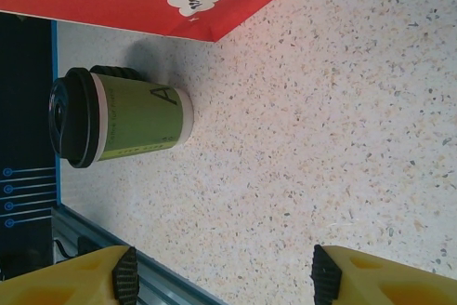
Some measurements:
1. With columns numbered from the right edge, is the column shift that would bring the black lid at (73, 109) to the centre positive or negative?
a) positive
b) negative
b
2. If you push the dark green white-rimmed cup toward the centre of the photo, on which side of it are you, left or right?
a) left
b) right
a
